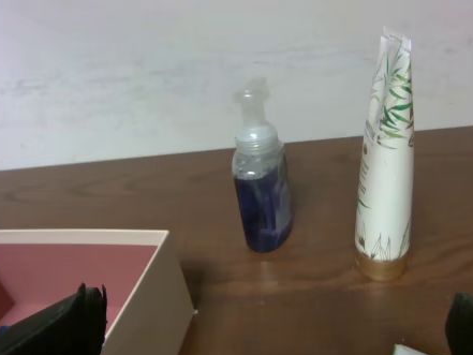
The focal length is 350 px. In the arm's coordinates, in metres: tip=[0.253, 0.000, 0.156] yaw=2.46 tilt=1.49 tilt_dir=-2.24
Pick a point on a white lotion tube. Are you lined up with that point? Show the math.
White lotion tube: at (385, 171)
Spot straight below the gripper: below the picture
Gap right in the picture ≈ 0.077 m
Gap up in the picture ≈ 0.173 m
Picture right, in the arm's axes = (cos(yaw), sin(yaw)) = (cos(2.46), sin(2.46)) = (-0.777, 0.630)
Picture up, in the arm's axes = (-sin(yaw), cos(yaw)) = (-0.630, -0.777)
Move = gap right · picture right + gap up · picture up = 0.077 · (-0.777, 0.630) + 0.173 · (-0.630, -0.777) = (-0.169, -0.086) m
New position = tip + move = (0.253, 0.000) + (-0.169, -0.086) = (0.084, -0.086) m
Length of the move = √((-0.169)² + (-0.086)²) = 0.190 m
Lined up (within 0.02 m)? 0.190 ≥ 0.02, so no
